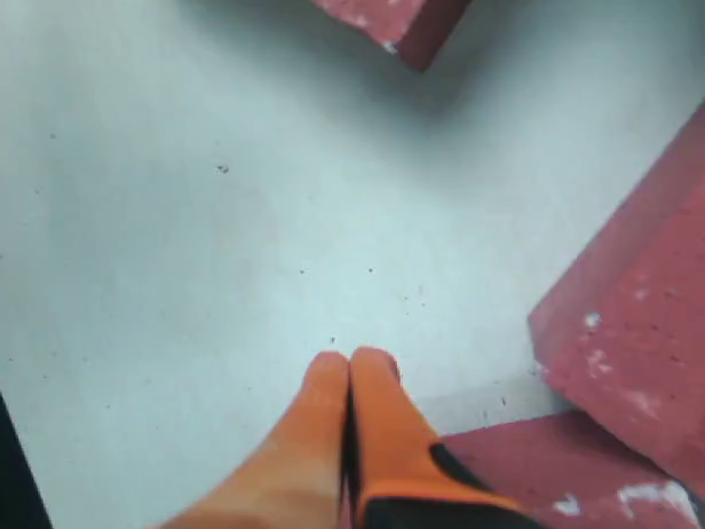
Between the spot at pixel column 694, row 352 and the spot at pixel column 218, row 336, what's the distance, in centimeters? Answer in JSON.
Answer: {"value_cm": 16.0}
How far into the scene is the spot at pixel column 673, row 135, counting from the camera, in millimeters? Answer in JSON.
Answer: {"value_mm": 168}
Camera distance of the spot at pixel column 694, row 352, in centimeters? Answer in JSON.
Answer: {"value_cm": 13.3}
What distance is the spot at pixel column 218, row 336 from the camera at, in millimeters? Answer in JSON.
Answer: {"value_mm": 223}
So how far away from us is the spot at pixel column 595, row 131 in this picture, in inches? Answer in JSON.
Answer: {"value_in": 6.9}
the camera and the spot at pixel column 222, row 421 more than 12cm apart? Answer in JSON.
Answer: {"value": true}
